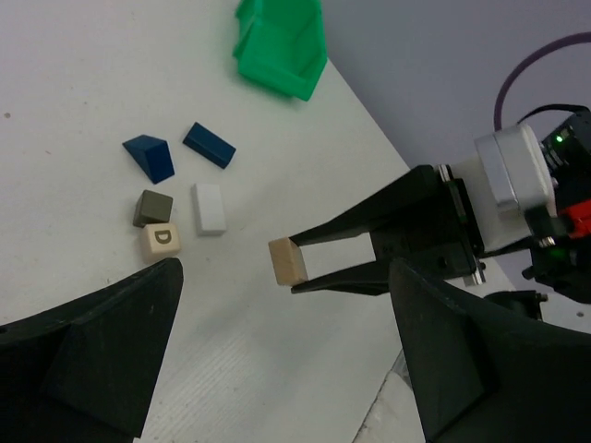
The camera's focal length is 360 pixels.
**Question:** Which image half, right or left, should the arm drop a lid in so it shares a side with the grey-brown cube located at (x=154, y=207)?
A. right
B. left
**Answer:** B. left

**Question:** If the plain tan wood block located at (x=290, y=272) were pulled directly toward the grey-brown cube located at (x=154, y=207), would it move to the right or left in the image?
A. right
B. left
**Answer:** B. left

